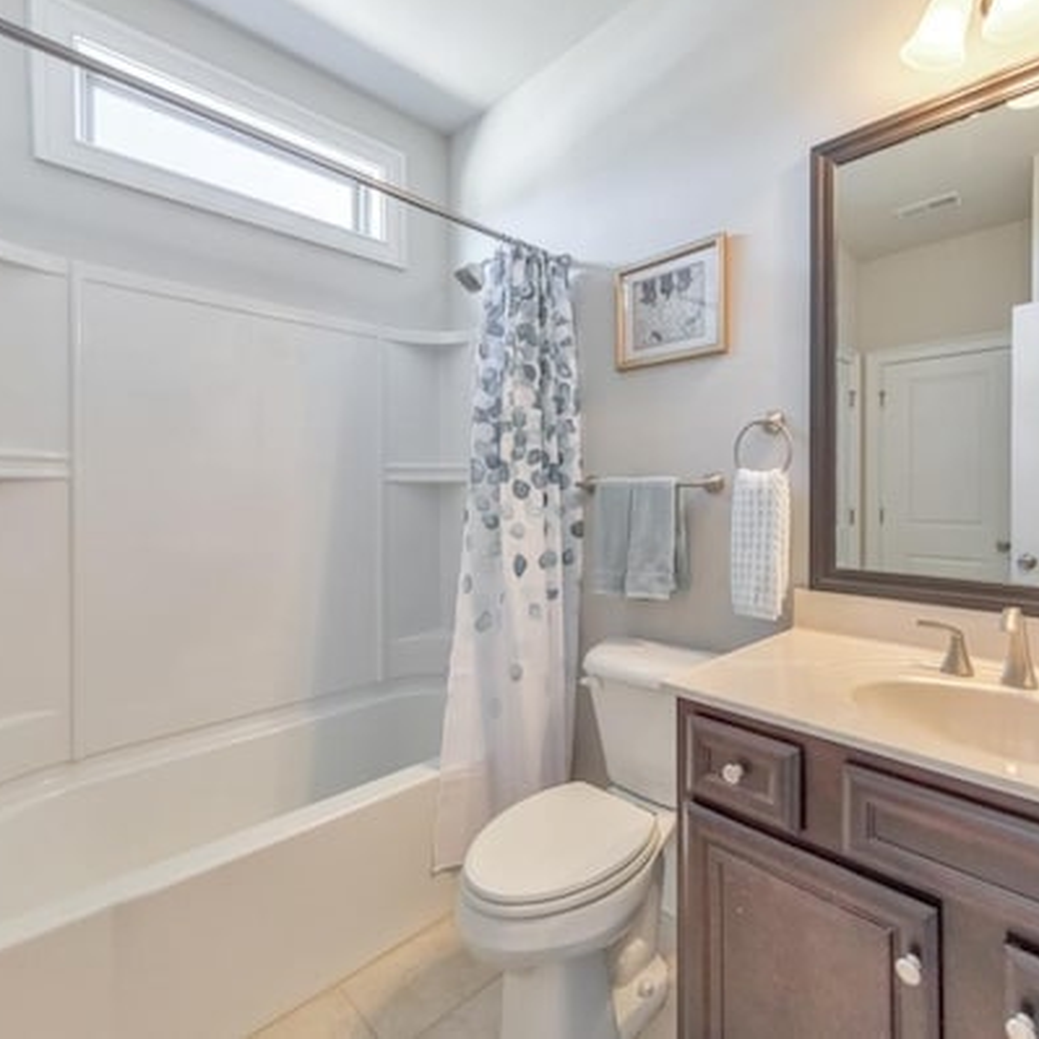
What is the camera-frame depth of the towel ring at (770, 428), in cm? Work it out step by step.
Opposite edges: (781, 411), (781, 470)
Actual size across the line of sight ~ 14.6 cm
Apparent size = 470 - 411 = 59 px
Focal length ~ 620 px
Depth = focal length * actual size / apparent size = 620 * 14.6 / 59 = 153.4 cm
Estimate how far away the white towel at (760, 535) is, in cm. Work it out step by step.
Opposite edges: (762, 469), (759, 620)
Actual size across the line of sight ~ 35.5 cm
Apparent size = sqrt((762 - 759)**2 + (620 - 469)**2) = 151 px
Depth = focal length * actual size / apparent size = 620 * 35.5 / 151 = 145.8 cm
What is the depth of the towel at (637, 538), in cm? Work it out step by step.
Opposite edges: (638, 476), (638, 600)
Actual size across the line of sight ~ 34.4 cm
Apparent size = 600 - 476 = 124 px
Depth = focal length * actual size / apparent size = 620 * 34.4 / 124 = 172.0 cm
